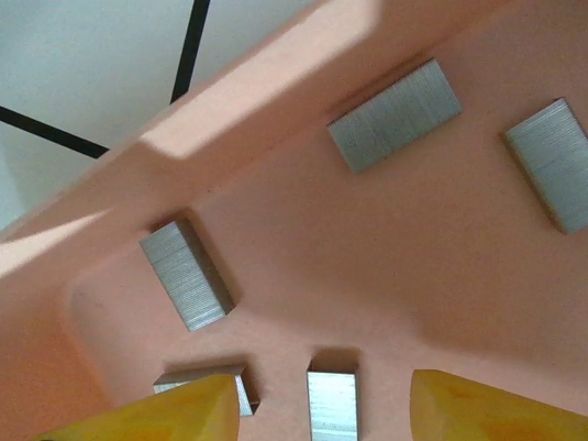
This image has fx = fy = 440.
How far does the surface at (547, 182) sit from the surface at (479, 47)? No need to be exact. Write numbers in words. Three centimetres.
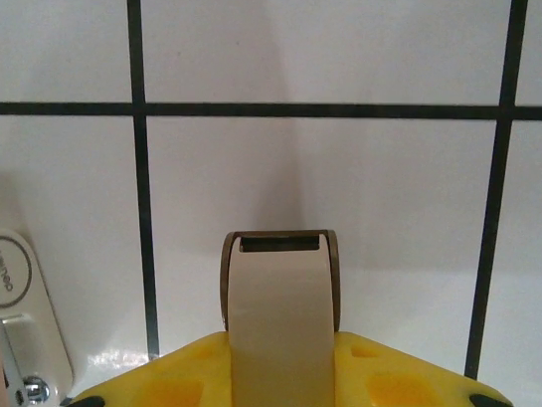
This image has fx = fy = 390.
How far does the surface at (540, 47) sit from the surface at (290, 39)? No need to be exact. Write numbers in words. Six centimetres.
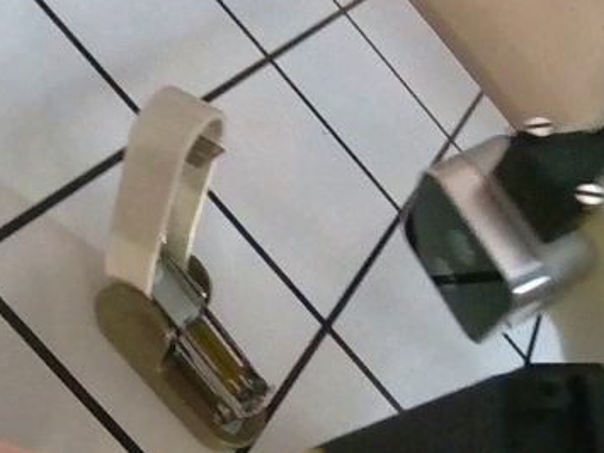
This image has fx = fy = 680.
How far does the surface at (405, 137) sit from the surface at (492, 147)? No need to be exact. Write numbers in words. Twenty-two centimetres.
